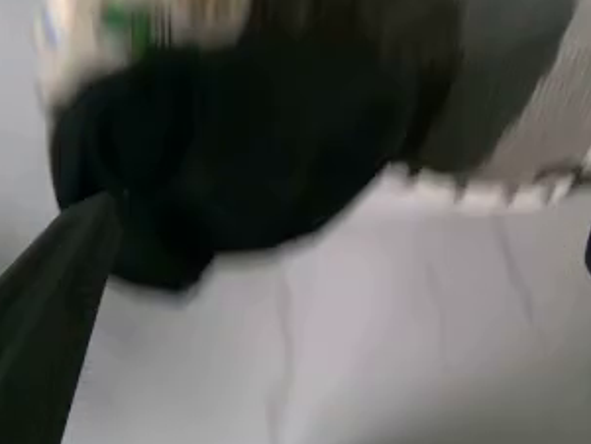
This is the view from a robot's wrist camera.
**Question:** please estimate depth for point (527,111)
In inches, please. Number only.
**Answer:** 22.1

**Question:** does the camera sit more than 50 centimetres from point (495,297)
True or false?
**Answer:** true

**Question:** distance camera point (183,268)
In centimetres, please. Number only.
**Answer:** 32.6

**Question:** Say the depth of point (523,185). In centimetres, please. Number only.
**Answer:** 39.7

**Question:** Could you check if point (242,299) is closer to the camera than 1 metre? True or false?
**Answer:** true

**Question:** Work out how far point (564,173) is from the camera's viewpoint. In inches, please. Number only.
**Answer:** 16.1

